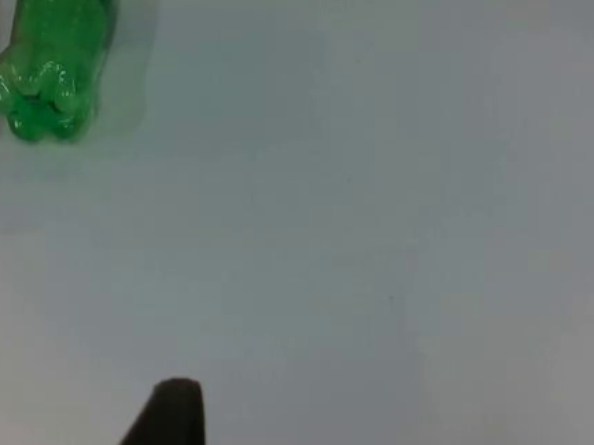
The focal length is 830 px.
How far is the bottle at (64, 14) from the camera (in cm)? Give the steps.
True size ≈ 6.1 cm
Endpoints: (17, 3), (111, 26)
Size in pixels = √((111 - 17)² + (26 - 3)²) = 97 px
Distance from the camera = focal length · true size / size in pixels = 830 · 6.1 / 97 = 52.2 cm
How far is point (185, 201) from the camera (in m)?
0.49
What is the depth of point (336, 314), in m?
0.44
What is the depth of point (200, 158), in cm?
51.4
